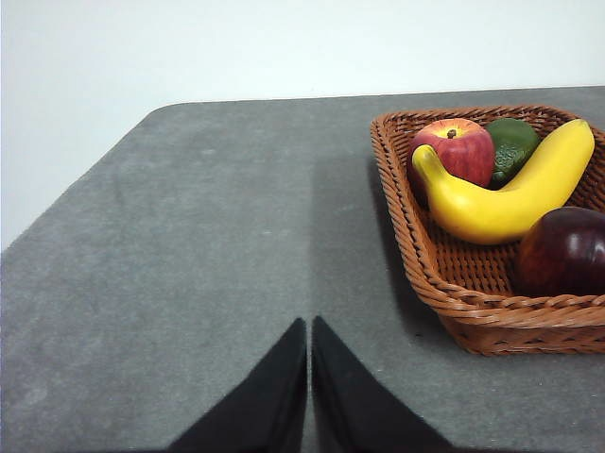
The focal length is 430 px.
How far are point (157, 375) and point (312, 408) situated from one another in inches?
3.67

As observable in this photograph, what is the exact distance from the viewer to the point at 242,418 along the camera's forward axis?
7.5 cm

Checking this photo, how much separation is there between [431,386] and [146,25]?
642mm

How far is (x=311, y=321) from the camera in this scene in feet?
0.924

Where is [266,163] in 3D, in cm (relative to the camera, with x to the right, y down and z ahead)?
(-5.0, -7.3, 49.4)

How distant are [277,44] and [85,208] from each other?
1.278 feet

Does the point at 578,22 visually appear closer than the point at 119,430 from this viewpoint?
No

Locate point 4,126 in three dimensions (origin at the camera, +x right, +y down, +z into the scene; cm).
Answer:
(-51.3, -16.9, 72.3)

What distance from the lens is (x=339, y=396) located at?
0.080 meters

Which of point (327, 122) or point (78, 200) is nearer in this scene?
point (78, 200)

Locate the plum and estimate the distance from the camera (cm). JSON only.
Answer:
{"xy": [564, 250], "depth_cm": 24.5}

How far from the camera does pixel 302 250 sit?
34.9 cm

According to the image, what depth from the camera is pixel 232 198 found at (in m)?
0.426

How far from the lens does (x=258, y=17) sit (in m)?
0.638

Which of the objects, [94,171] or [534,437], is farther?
[94,171]

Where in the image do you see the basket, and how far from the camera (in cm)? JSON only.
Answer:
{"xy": [453, 293], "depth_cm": 20.9}

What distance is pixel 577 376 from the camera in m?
0.239

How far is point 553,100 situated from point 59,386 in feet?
2.280

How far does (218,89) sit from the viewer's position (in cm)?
69.3
